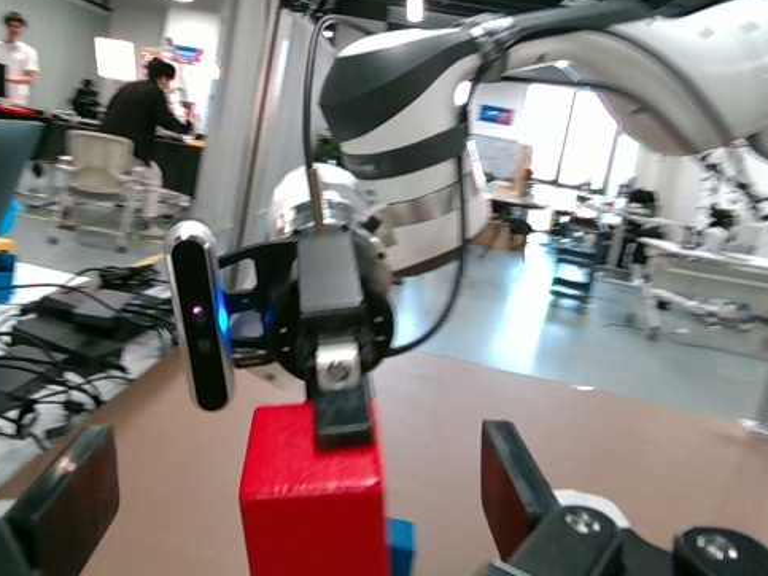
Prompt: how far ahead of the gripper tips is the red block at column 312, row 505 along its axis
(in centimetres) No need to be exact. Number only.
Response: 9

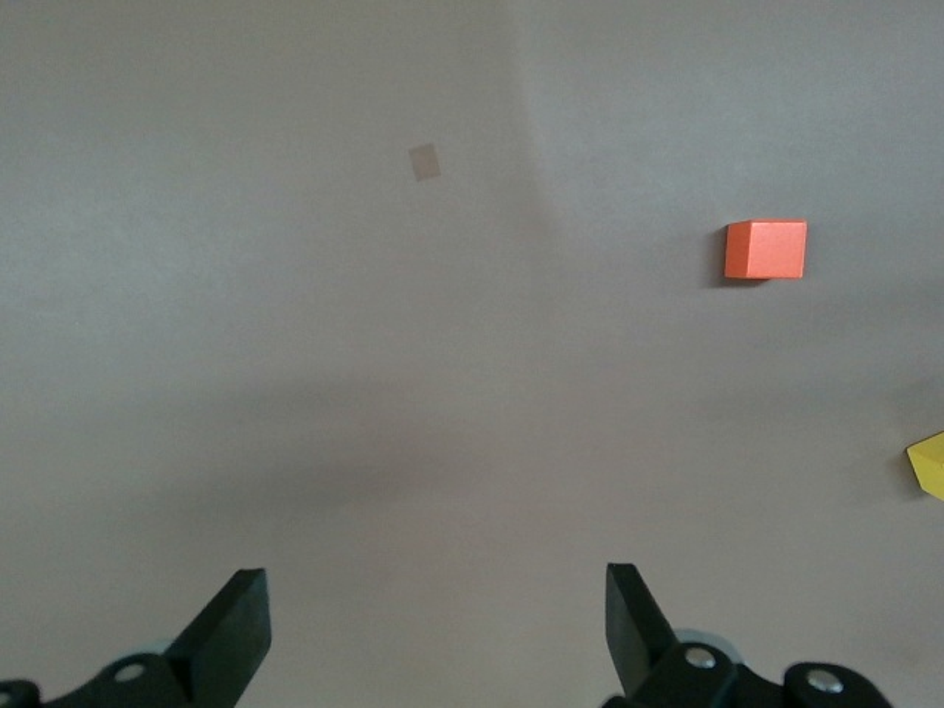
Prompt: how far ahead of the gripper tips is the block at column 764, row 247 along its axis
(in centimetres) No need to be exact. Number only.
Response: 34

